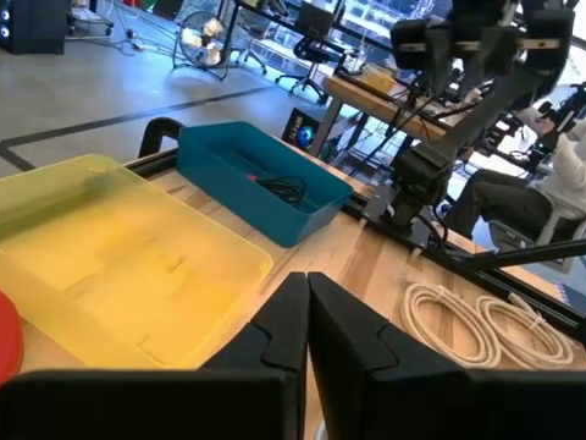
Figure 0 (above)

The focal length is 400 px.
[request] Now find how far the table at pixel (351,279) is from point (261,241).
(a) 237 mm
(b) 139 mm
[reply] b
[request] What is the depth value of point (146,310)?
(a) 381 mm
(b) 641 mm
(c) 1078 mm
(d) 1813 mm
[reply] a
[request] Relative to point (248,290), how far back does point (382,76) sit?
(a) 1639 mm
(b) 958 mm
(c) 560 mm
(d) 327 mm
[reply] a
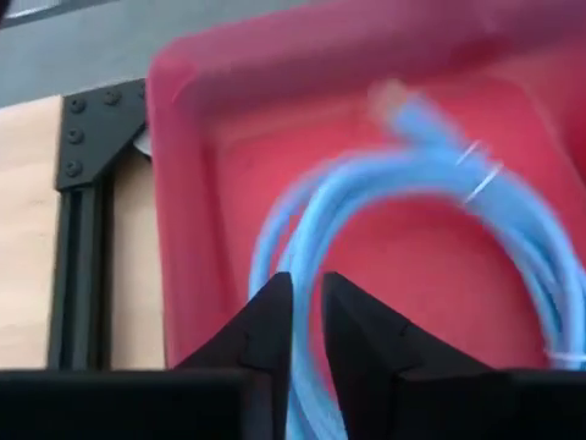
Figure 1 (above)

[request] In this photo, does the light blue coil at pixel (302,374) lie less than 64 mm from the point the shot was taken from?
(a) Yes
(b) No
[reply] b
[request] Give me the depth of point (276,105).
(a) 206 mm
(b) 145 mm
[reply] a
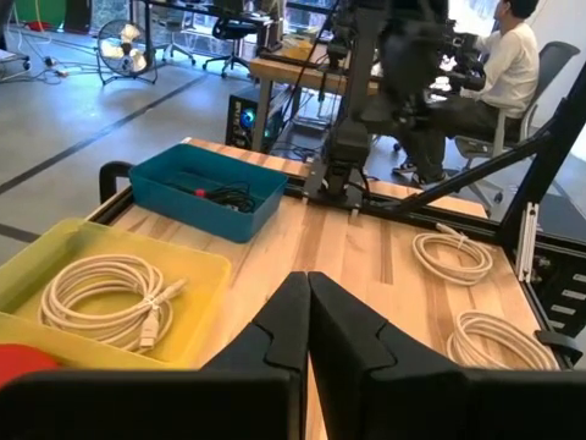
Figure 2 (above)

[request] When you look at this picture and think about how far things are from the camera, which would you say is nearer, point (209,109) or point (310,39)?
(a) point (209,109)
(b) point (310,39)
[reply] b
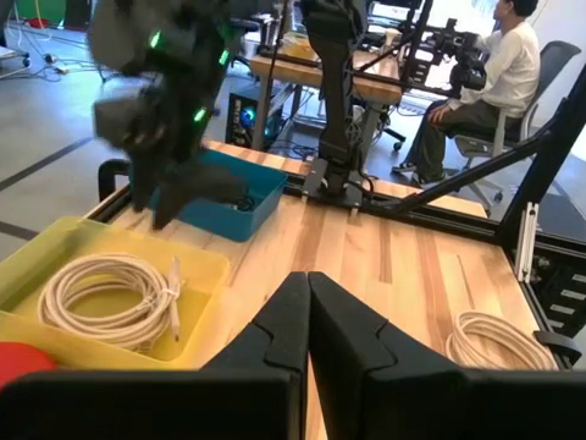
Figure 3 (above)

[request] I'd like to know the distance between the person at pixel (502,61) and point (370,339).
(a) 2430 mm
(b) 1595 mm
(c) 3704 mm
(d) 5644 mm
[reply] a
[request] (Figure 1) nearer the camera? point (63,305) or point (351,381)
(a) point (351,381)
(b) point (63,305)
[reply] a
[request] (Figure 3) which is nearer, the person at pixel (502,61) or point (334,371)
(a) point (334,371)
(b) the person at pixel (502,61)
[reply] a
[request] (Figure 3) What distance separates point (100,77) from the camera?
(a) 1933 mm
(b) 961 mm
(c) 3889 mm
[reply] c
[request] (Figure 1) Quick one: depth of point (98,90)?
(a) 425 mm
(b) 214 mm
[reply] b
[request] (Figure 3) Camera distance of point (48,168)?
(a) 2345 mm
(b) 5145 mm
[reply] a
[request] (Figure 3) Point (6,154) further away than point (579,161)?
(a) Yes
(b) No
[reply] b
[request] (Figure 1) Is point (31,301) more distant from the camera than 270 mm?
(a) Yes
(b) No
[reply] b
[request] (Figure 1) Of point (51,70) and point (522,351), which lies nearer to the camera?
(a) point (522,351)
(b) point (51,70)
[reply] a
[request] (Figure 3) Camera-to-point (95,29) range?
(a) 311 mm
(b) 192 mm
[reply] a
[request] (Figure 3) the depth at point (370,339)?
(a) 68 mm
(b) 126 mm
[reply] a
